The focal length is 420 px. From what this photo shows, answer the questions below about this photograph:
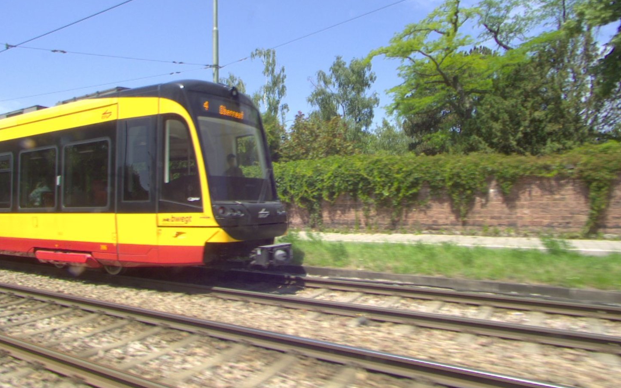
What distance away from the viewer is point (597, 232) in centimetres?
1245

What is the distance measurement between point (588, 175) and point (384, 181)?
19.2 feet

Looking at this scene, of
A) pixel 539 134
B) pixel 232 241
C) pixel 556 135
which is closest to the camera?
pixel 232 241

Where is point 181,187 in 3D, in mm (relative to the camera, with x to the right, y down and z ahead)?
(-2070, -91, 6702)

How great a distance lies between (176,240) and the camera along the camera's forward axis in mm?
6740

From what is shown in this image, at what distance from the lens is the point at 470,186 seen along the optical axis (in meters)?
13.8

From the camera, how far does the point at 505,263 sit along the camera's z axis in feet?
26.0

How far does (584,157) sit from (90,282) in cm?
1327

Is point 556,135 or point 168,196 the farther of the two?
point 556,135

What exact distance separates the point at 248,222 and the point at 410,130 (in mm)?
46709

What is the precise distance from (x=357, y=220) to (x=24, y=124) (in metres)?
10.6

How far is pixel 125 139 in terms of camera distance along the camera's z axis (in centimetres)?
719

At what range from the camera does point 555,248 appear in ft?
28.7

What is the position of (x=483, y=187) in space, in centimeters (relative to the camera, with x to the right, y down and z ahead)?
(543, -18, 1365)

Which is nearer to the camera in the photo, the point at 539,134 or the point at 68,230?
the point at 68,230

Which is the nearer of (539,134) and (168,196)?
(168,196)

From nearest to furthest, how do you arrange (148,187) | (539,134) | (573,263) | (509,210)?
(148,187), (573,263), (509,210), (539,134)

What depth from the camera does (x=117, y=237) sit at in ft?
23.9

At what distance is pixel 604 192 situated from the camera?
12.2 metres

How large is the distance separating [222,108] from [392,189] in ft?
30.1

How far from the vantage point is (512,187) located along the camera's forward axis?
1329cm

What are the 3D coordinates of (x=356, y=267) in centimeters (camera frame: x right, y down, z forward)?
(87, 137, 820)

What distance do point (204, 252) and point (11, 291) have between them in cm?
363
